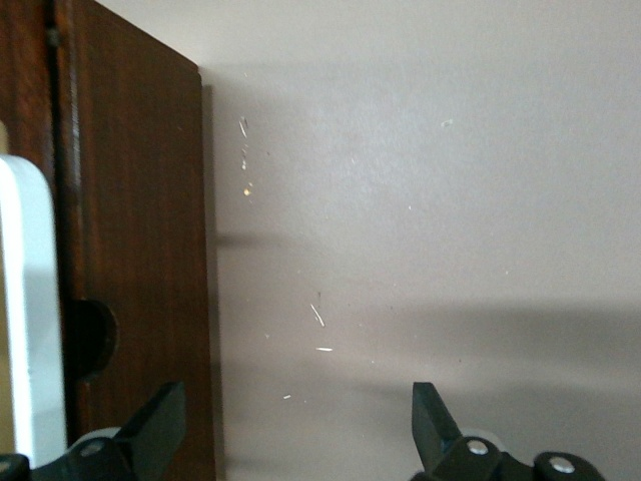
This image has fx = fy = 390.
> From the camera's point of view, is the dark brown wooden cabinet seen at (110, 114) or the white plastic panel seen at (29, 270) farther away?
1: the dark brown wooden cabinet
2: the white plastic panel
1
